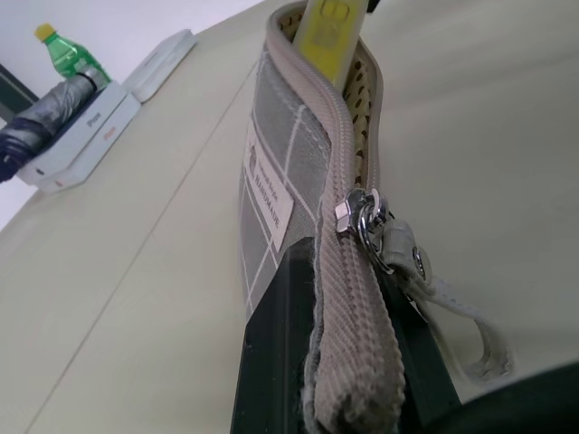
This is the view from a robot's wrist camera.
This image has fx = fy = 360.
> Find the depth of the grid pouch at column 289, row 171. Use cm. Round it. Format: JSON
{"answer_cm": 12}
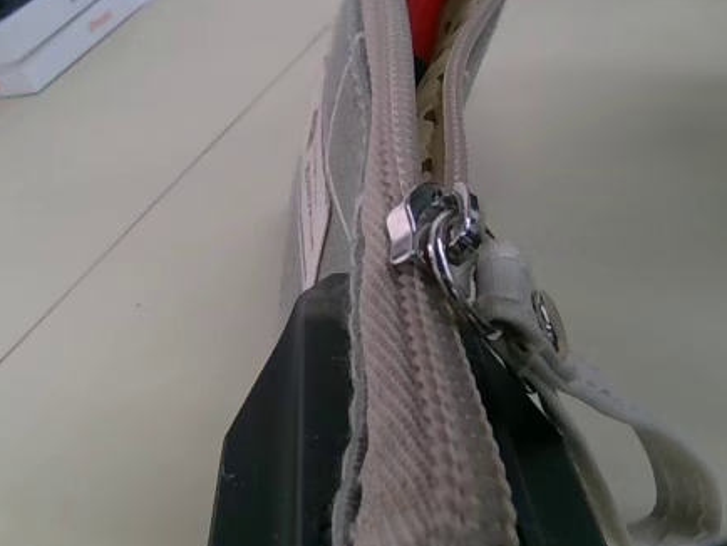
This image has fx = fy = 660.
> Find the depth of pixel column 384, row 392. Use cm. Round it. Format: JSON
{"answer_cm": 6}
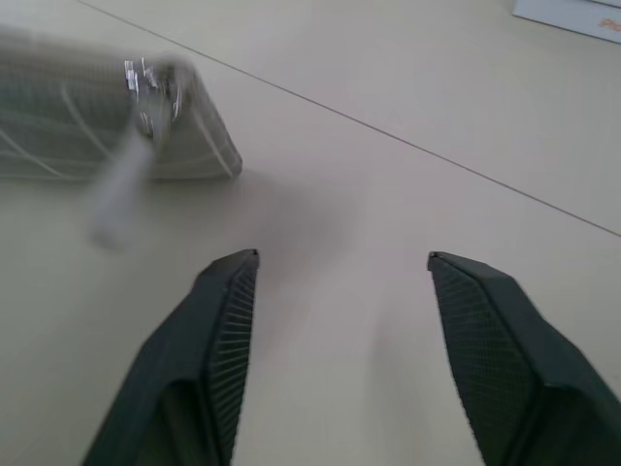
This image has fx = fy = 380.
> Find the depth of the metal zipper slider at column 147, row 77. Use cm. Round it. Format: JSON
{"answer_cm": 14}
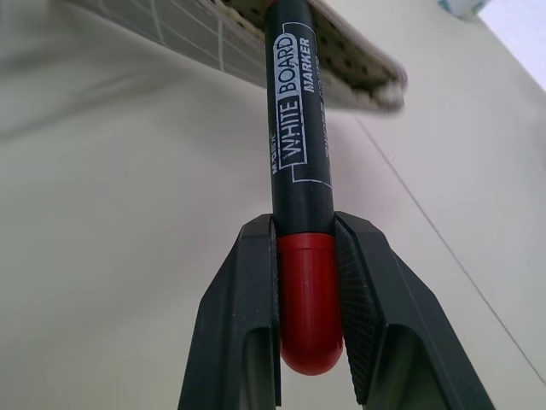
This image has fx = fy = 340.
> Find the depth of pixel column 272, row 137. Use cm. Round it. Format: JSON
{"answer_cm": 10}
